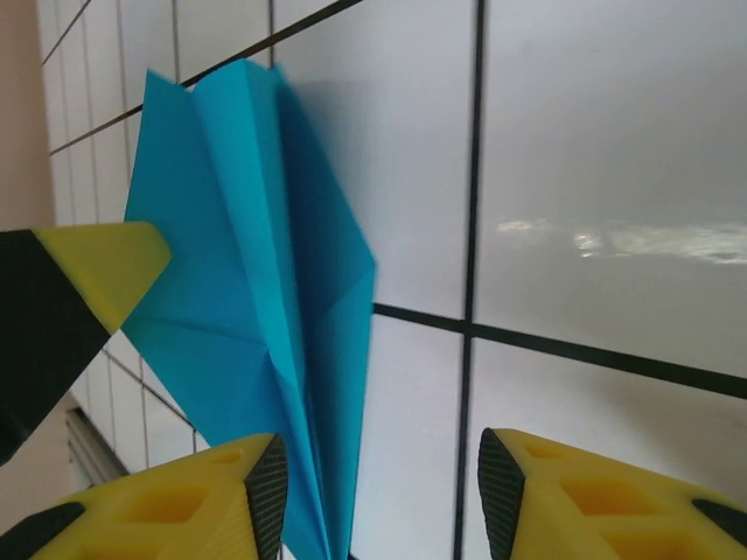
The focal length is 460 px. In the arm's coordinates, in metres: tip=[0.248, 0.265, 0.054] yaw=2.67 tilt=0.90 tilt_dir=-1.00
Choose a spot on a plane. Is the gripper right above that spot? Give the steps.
Plane: at (245, 292)
Where the gripper would land: (502, 406)
Gap right in the image: about -0.089 m
Gap up in the image: about 0.030 m
Image right, in the arm's axes = (cos(yaw), sin(yaw)) = (cos(2.67), sin(2.67)) = (-0.891, 0.454)
Image up, in the arm's axes = (-sin(yaw), cos(yaw)) = (-0.454, -0.891)
Move = gap right * image right + gap up * image up = -0.089 * (-0.891, 0.454) + 0.030 * (-0.454, -0.891) = (0.066, -0.067) m
Target = tip + move = (0.248, 0.265) + (0.066, -0.067) = (0.314, 0.198) m
Length of the move = sqrt(0.066^2 + (-0.067)^2) = 0.094 m
Lined up (within 0.02 m)? 0.094 >= 0.02, so no
